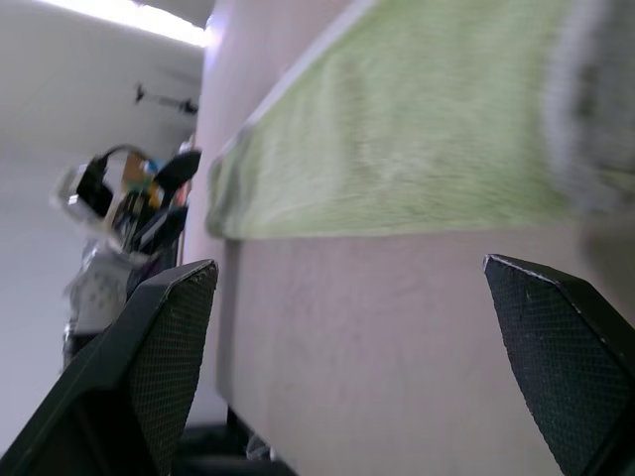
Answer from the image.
distance camera the spot at (583, 413)
Roughly is fine.
=> Its depth is about 6 cm.
Along the viewing direction, how far away is the spot at (392, 274)? Roughly is fine.
=> I'd say 16 cm.
The spot at (567, 385) is how far from the camera? Roughly is fine.
=> Roughly 7 cm from the viewpoint.
As seen in the photo, which lies farther from the camera: the spot at (428, 357) or the spot at (217, 215)?
=> The spot at (217, 215) sits farther back.
Distance of the spot at (395, 58) from the lens? Roughly is fine.
=> The camera is 17 cm from the spot at (395, 58).
I need the actual distance from the spot at (217, 215) to the spot at (392, 274), not the on-screen one. Roughly is fine.
=> It comes to 29 cm.
Q: distance between the spot at (395, 58) and the spot at (428, 357)? Roughly is fine.
=> About 13 cm, straight-line.
How far apart, point to point, are the spot at (583, 413) and the spot at (382, 416)? Roughly is fine.
=> That's roughly 10 cm.
